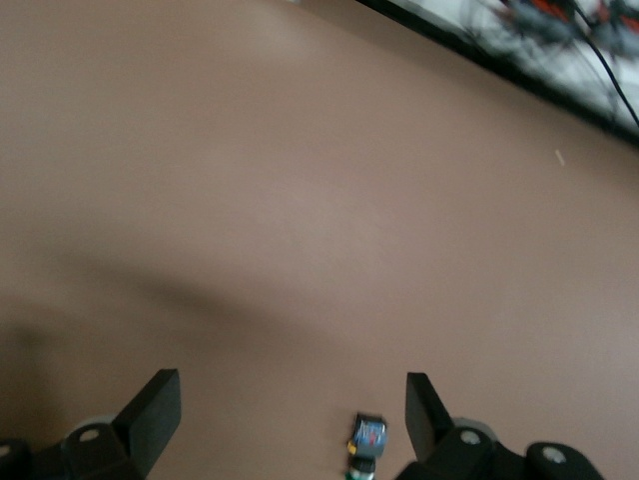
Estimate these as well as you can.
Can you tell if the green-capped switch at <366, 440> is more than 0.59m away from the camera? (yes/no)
No
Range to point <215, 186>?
0.447m
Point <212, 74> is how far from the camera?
0.447m
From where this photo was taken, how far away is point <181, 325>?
0.441m
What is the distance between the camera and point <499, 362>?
0.502m
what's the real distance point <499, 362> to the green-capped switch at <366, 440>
0.202m
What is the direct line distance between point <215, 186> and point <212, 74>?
0.131m
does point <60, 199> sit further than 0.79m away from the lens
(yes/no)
No
